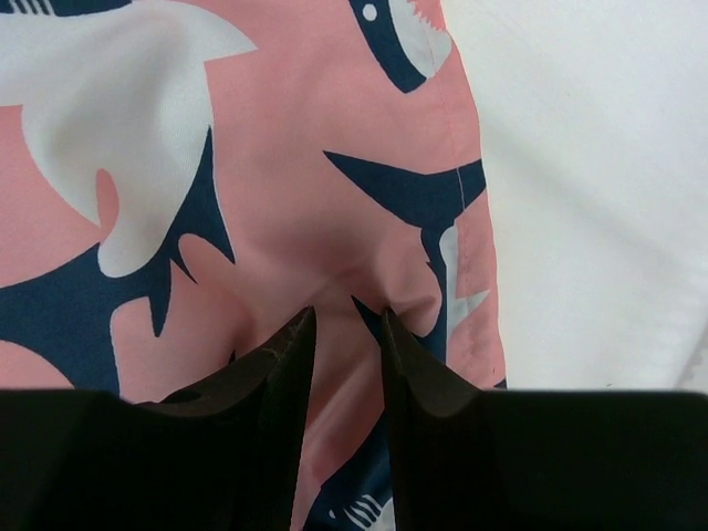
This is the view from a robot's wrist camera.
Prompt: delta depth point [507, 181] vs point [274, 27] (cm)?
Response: Estimated 5 cm.

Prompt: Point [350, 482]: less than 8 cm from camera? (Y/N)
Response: N

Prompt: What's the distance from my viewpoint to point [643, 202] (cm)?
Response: The depth is 20 cm.

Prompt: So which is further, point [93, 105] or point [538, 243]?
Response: Point [538, 243] is the farther one.

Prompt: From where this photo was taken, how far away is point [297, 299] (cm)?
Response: It's about 14 cm away.

